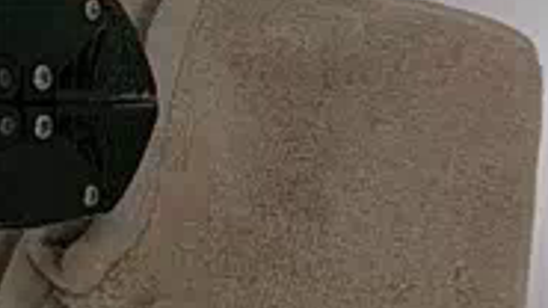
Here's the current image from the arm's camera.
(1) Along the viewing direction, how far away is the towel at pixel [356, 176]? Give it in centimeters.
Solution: The depth is 24.7 cm.
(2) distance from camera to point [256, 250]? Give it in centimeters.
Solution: 22.9 cm or so.
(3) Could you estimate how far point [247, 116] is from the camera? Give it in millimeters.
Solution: The camera is 244 mm from point [247, 116].
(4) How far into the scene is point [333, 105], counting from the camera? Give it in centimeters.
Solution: That's 25.4 cm.
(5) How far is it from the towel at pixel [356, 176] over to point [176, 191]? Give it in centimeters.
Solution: ~6.8 cm
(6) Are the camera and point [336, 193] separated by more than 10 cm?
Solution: Yep.
